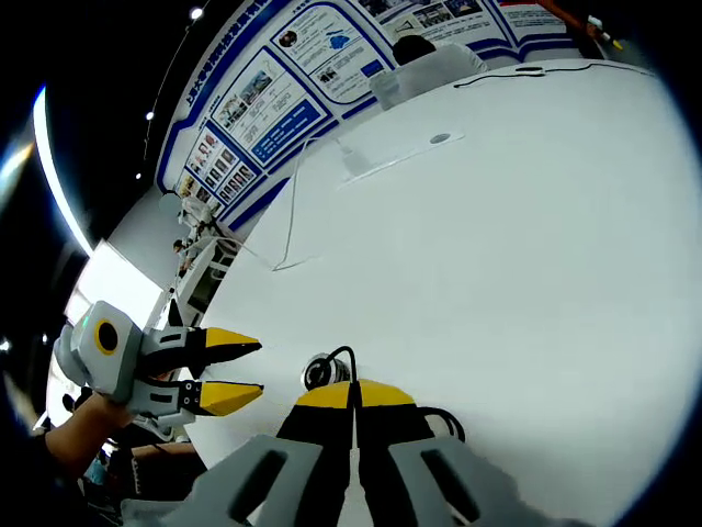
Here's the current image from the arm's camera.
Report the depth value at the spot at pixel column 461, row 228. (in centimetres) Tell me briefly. Estimated at 20.5 centimeters.
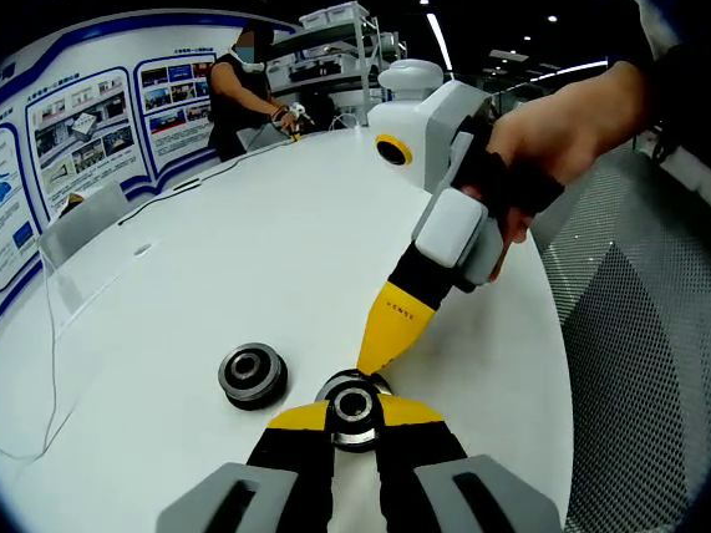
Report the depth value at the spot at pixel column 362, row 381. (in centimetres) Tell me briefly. Estimated at 13.0 centimeters.
